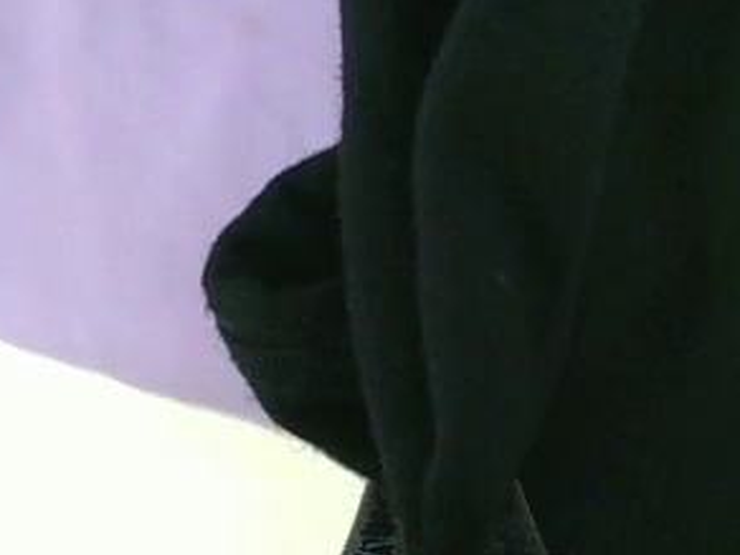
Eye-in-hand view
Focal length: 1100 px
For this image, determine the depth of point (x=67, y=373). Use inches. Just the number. 13.7
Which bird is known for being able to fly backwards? The hummingbird
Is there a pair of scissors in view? No, there isn't.
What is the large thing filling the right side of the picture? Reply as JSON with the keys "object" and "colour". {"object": "cloth", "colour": "black"}
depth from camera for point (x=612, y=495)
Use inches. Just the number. 6.9
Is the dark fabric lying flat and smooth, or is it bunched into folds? The dark fabric is bunched into folds.
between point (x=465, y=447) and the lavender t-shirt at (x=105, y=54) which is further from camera lavender t-shirt at (x=105, y=54)
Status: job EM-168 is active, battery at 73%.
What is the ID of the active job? The active job is EM-168.
